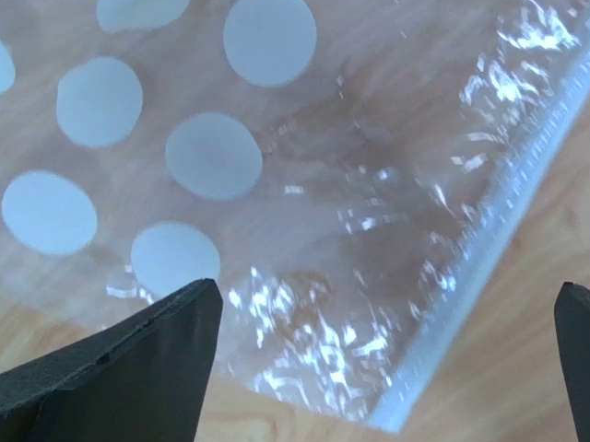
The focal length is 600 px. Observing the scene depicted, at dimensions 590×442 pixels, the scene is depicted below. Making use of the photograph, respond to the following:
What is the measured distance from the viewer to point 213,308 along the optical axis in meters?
0.149

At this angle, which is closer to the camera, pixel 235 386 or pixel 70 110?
pixel 70 110

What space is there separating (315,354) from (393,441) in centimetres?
4.9

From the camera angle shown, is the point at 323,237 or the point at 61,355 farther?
the point at 323,237

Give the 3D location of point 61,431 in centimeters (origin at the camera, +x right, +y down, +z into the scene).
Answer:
(-3.0, 2.8, 8.3)

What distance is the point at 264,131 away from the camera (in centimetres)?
20.4

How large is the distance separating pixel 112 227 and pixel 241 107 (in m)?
0.065

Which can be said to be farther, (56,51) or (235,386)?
(235,386)

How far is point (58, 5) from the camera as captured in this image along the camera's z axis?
8.03 inches

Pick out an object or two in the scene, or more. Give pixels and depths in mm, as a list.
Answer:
- zip-top bag [250,136]: 205 mm

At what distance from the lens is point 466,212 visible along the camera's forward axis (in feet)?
0.652

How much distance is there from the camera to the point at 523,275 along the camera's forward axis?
0.202m

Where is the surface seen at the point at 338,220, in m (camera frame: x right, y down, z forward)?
(0.016, 0.000, 0.209)

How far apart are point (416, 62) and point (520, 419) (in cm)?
14.0

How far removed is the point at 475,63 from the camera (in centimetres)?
18.3

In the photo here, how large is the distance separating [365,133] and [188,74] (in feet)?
0.199

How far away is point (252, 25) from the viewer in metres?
0.194

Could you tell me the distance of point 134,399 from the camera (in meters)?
0.105
